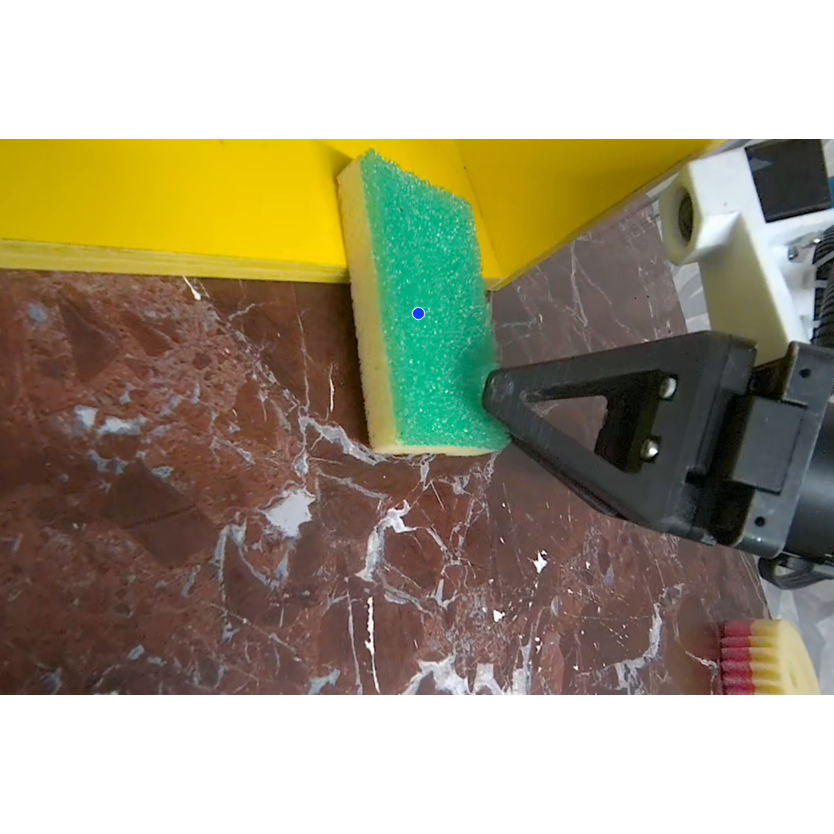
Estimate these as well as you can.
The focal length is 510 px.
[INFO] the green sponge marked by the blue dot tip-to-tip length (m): 0.119
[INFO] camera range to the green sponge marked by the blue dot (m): 0.212
